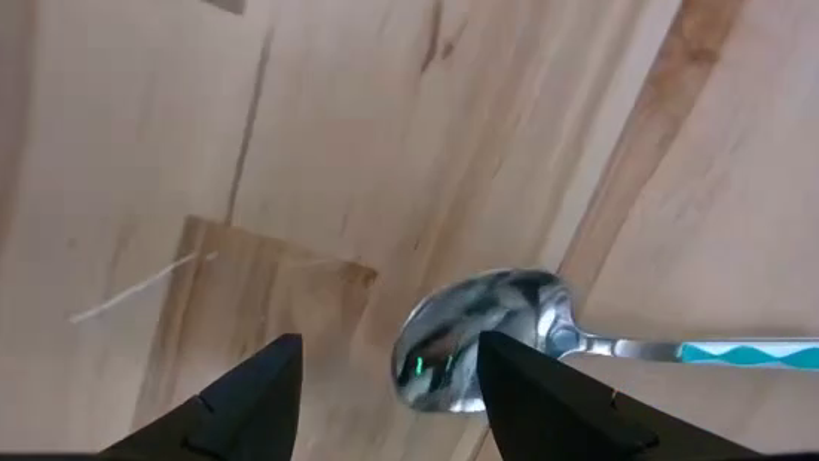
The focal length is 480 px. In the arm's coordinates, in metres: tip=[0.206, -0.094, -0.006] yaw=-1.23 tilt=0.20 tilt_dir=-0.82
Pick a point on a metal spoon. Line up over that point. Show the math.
Metal spoon: pixel (477, 357)
Going straight down, the gripper lands at: (388, 343)
Offset right in the image: about 0.019 m
Offset up in the image: about -0.001 m
Image right, in the arm's axes = (cos(yaw), sin(yaw)) = (cos(-1.23), sin(-1.23)) = (0.334, -0.942)
Image up, in the arm's axes = (-sin(yaw), cos(yaw)) = (0.942, 0.334)
Move = offset right * image right + offset up * image up = 0.019 * (0.334, -0.942) + (-0.001) * (0.942, 0.334) = (0.005, -0.018) m
Target = tip + move = (0.206, -0.094) + (0.005, -0.018) = (0.211, -0.112) m
Length of the move = sqrt(0.005^2 + (-0.018)^2) = 0.019 m
Lined up to begin with (within 0.02 m)? 0.019 < 0.02, so yes
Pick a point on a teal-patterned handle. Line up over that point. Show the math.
Teal-patterned handle: pixel (751, 354)
Going straight down, the gripper lands at: (388, 343)
Offset right in the image: about 0.103 m
Offset up in the image: about -0.011 m
Image right, in the arm's axes = (cos(yaw), sin(yaw)) = (cos(-1.23), sin(-1.23)) = (0.334, -0.942)
Image up, in the arm's axes = (-sin(yaw), cos(yaw)) = (0.942, 0.334)
Move = offset right * image right + offset up * image up = 0.103 * (0.334, -0.942) + (-0.011) * (0.942, 0.334) = (0.024, -0.101) m
Target = tip + move = (0.206, -0.094) + (0.024, -0.101) = (0.230, -0.195) m
Length of the move = sqrt(0.024^2 + (-0.101)^2) = 0.104 m
Lined up to begin with (within 0.02 m)? 0.104 >= 0.02, so no
